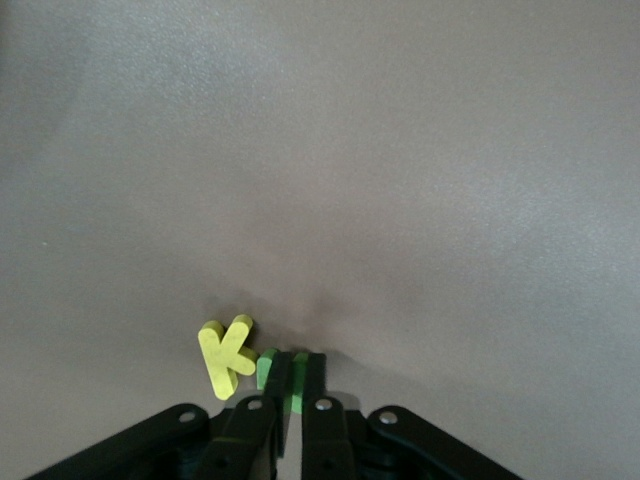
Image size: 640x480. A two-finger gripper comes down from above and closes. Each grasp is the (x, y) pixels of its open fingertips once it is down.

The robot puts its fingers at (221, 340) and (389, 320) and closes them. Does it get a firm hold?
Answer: No

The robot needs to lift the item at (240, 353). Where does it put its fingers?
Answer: [[186, 363], [292, 344]]

